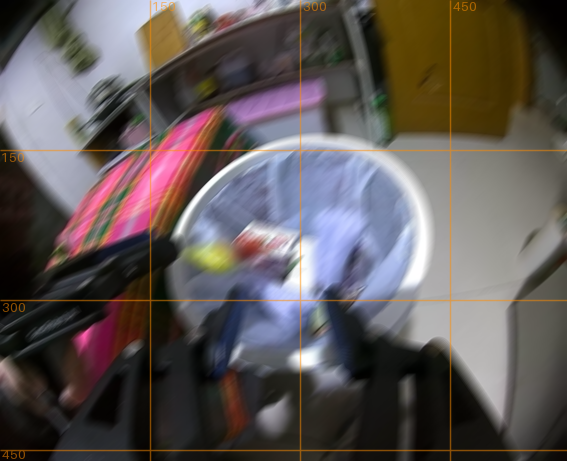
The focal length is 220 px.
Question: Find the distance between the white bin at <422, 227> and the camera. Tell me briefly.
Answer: 140 mm or so.

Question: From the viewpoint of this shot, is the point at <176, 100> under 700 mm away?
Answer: no

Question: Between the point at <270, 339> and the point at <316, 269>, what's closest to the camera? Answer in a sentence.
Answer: The point at <270, 339> is the nearer one.

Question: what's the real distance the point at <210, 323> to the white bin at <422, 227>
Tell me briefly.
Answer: Roughly 153 mm in a straight line.

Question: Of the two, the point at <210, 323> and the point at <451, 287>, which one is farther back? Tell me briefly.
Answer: The point at <451, 287>, I'd say.

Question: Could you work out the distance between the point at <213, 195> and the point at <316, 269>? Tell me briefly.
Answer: Around 151 mm, point to point.

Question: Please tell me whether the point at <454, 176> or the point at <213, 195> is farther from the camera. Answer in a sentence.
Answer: That's the point at <454, 176>.

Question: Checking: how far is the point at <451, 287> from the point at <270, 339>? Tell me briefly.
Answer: Just about 610 mm.

